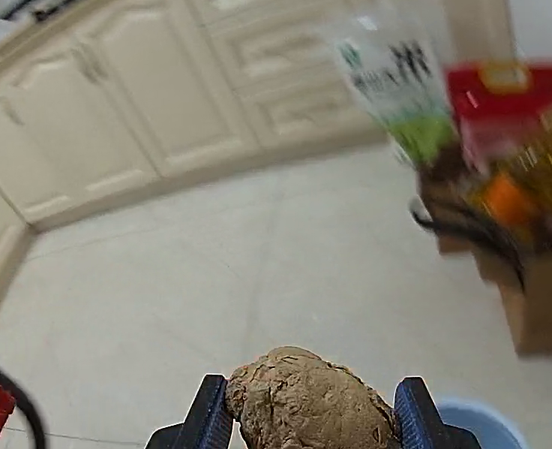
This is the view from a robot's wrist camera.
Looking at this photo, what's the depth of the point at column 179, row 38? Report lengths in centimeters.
119.0 centimeters.
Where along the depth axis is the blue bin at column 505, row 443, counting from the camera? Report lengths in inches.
18.9 inches.
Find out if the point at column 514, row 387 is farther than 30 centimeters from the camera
Yes.
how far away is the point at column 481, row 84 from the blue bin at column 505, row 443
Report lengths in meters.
0.617 meters.
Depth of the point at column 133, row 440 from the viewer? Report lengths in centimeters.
92.2 centimeters.
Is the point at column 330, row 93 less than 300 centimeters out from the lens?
Yes.
